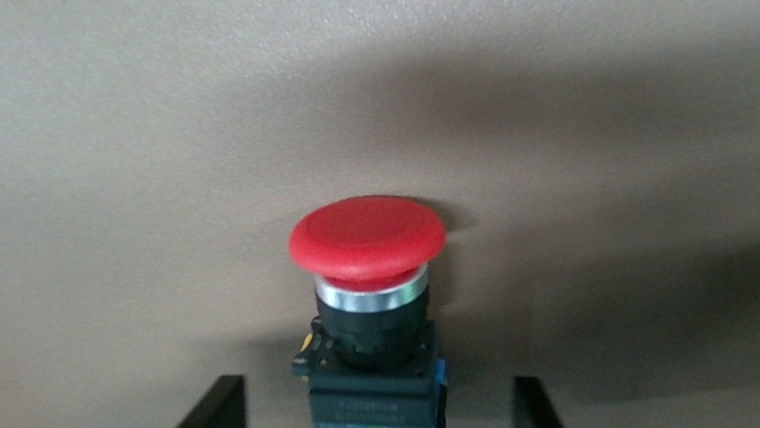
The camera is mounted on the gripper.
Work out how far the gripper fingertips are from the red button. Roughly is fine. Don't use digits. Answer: Seven centimetres
